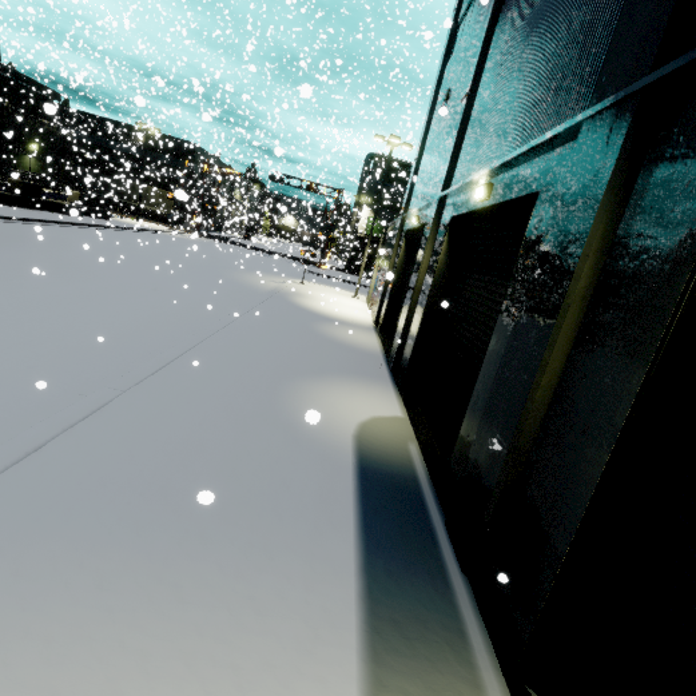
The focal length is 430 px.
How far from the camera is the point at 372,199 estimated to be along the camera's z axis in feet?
196

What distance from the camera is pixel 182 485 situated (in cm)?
497

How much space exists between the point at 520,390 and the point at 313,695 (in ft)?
10.3

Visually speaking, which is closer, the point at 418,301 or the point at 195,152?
the point at 418,301

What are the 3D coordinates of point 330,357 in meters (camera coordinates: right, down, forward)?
(-0.47, 0.29, 12.31)

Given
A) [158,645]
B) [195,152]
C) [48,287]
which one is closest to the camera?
[158,645]

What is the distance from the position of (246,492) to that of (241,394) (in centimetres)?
316

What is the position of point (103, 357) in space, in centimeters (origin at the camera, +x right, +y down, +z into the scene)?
(-496, 21, 898)

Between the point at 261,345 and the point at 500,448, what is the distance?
8443mm

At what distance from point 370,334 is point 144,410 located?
1159cm

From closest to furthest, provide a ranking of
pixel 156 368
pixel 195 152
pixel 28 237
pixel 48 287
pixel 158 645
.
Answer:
pixel 158 645 → pixel 156 368 → pixel 48 287 → pixel 28 237 → pixel 195 152

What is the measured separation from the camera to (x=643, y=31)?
12.1 ft

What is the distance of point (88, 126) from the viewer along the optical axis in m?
58.2

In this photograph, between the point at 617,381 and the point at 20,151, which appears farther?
the point at 20,151

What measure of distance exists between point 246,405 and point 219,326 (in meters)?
5.48

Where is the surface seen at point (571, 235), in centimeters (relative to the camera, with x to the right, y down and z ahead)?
(214, -106, 403)

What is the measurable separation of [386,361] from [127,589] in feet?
34.8

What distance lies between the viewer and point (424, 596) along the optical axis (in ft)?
13.4

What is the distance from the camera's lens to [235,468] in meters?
5.56

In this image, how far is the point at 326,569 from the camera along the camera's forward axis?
416 centimetres

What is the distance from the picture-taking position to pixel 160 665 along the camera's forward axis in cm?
294

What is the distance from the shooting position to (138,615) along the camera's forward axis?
10.7 feet

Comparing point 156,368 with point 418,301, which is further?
point 418,301
